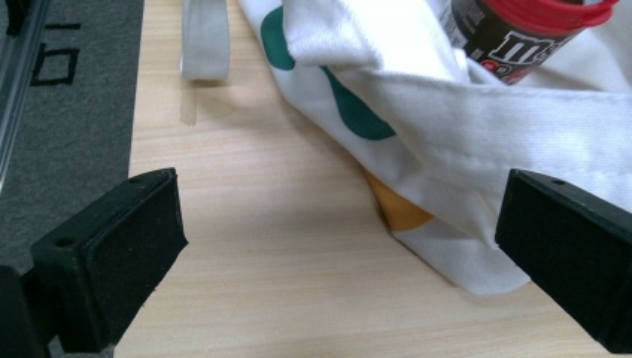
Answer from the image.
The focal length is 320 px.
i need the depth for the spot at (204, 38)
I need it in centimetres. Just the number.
15.5
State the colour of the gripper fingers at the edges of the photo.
Black.
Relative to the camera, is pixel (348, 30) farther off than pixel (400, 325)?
no
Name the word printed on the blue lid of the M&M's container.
The lid is red, not blue.
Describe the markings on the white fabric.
The white fabric has dark green and orange rounded patches on it.
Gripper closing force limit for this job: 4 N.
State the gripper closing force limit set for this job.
The gripper closing force limit is 4 N.
